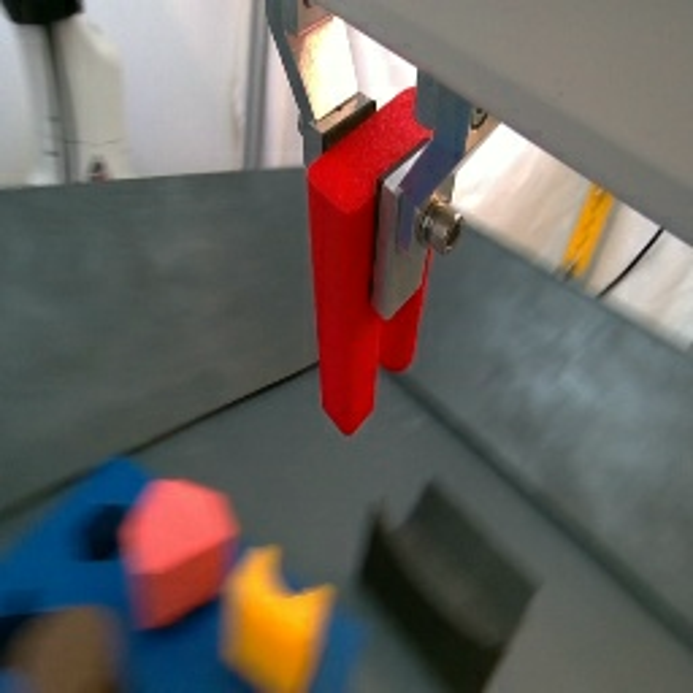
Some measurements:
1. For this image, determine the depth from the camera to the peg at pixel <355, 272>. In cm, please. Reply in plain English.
The peg at pixel <355, 272> is at a depth of 13.3 cm.
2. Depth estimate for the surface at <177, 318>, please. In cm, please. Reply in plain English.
In this image, the depth of the surface at <177, 318> is roughly 46.1 cm.
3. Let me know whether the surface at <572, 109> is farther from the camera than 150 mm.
nope
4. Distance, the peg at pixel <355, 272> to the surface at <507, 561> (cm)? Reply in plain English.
The peg at pixel <355, 272> and the surface at <507, 561> are 32.9 cm apart.
